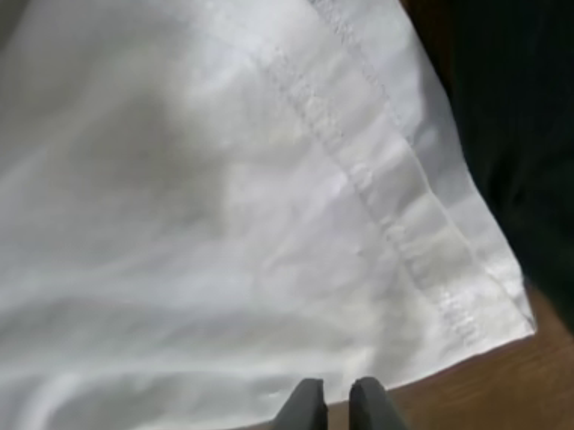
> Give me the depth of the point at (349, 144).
Around 13.3 centimeters.
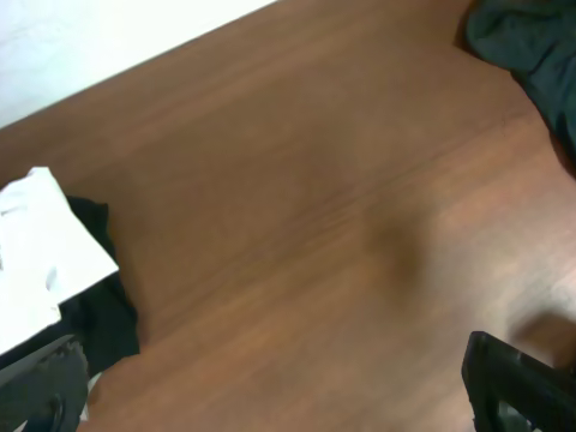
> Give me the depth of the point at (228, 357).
Around 50.1 centimeters.
